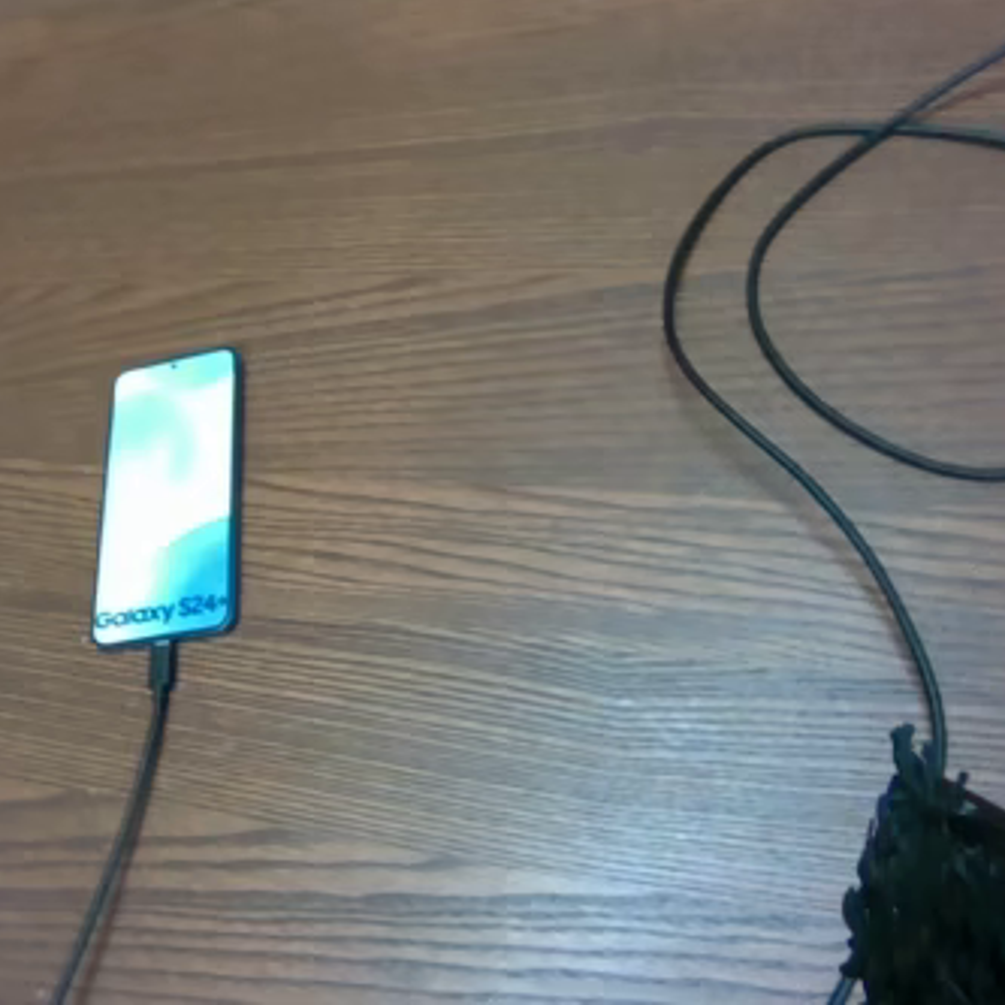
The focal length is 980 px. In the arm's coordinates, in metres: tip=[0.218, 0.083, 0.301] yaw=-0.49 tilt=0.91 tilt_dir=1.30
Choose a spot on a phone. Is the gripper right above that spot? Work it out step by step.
Phone: at (173, 475)
Going straight down, the gripper lands at: (621, 909)
Gap right in the image ≈ -0.209 m
Gap up in the image ≈ 0.203 m
Image right, in the arm's axes = (cos(yaw), sin(yaw)) = (cos(-0.49), sin(-0.49)) = (0.882, -0.471)
Image up, in the arm's axes = (-sin(yaw), cos(yaw)) = (0.471, 0.882)
Move = gap right × image right + gap up × image up = -0.209 × (0.882, -0.471) + 0.203 × (0.471, 0.882) = (-0.089, 0.277) m
Goal = tip + move = (0.218, 0.083) + (-0.089, 0.277) = (0.129, 0.360) m
Distance to move = √((-0.089)² + 0.277²) = 0.291 m
Lined up (within 0.02 m)? 0.291 ≥ 0.02, so no
